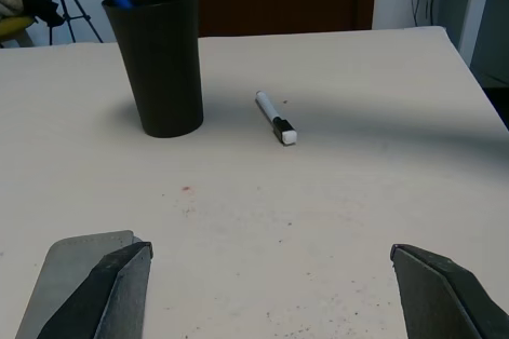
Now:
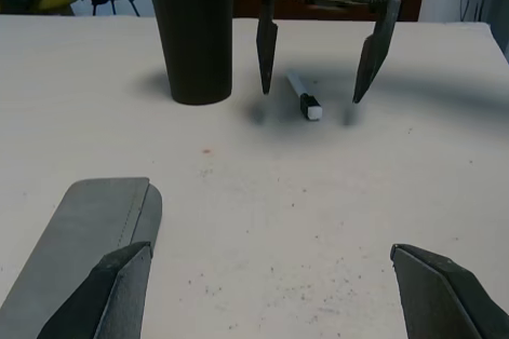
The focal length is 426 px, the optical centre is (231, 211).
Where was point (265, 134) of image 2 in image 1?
[242, 164]
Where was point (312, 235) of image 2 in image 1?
[304, 272]
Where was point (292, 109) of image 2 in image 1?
[266, 135]
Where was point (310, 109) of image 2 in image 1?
[285, 134]
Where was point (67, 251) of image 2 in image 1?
hidden
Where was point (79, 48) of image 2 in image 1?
[41, 82]
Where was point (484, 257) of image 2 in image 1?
hidden
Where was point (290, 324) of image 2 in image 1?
out of view
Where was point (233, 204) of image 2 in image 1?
[221, 245]
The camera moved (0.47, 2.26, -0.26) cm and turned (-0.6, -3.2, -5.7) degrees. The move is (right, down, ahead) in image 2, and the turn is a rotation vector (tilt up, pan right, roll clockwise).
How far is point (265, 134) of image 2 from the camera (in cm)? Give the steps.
Match in image 1: (242, 164)
Lens distortion: small
With the camera's turn undone = (242, 164) rotated by (0.6, 3.2, 5.7) degrees = (271, 162)
Parallax in y = 162 - 134 = 28 px
Pixels from centre = 162 - 211 = -49 px
Depth = (focal length · move down - pixels from centre · move ahead) / parallax = (426 · 2.26 - (-49) · (-0.26)) / 28 = (962.76 - 12.74) / 28 = 950.02 / 28 = 33.9 cm
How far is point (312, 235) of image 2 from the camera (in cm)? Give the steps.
Match in image 1: (304, 272)
Lens distortion: small
With the camera's turn undone = (304, 272) rotated by (0.6, 3.2, 5.7) degrees = (322, 276)
Parallax in y = 276 - 235 = 41 px
Pixels from centre = 276 - 211 = 65 px
Depth = (focal length · move down - pixels from centre · move ahead) / parallax = (426 · 2.26 - 65 · (-0.26)) / 41 = (962.76 - (-16.9)) / 41 = 979.66 / 41 = 23.9 cm
